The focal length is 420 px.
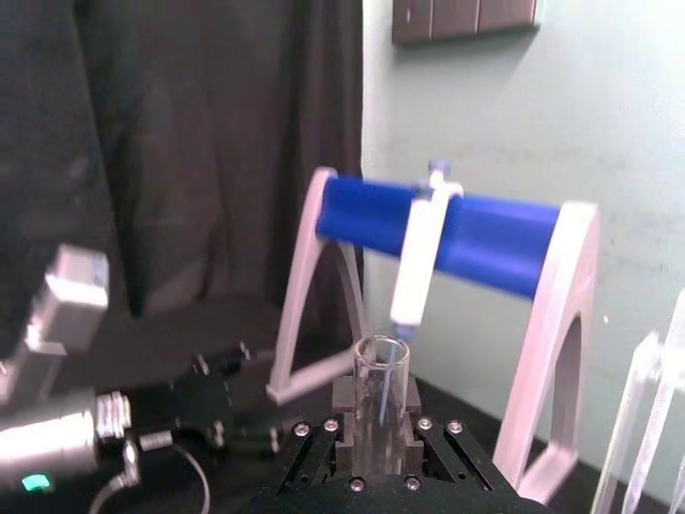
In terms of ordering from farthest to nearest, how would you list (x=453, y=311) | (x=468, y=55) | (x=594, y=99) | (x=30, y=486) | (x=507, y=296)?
(x=453, y=311) → (x=507, y=296) → (x=468, y=55) → (x=594, y=99) → (x=30, y=486)

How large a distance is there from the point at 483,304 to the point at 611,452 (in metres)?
0.517

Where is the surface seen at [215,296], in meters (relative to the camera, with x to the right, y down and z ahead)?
(-0.240, 0.073, 0.801)

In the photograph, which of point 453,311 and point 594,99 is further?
point 453,311

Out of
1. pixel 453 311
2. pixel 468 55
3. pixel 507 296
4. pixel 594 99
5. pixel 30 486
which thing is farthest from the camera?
pixel 453 311

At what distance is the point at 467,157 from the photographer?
0.753 m

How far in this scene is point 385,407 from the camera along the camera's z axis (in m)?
0.139

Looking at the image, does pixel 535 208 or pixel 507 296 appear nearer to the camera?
pixel 535 208

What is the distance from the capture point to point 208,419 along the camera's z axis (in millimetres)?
323

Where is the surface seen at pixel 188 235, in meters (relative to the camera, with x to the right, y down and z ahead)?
(-0.267, -0.040, 0.736)

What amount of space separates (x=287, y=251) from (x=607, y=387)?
0.609m

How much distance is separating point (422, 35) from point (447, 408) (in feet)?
1.961

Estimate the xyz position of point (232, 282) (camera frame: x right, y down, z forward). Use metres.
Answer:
(-0.211, 0.047, 0.817)

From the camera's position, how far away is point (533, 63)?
2.110ft

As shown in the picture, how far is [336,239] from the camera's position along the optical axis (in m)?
0.461

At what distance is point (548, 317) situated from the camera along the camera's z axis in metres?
0.287

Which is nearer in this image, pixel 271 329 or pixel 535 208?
pixel 535 208

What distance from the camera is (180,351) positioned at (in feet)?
2.030

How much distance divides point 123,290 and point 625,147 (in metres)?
0.787

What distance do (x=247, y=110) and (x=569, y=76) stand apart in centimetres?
51.4

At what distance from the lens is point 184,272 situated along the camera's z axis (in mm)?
750

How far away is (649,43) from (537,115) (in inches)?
6.13

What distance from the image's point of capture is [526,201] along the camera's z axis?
0.699 metres
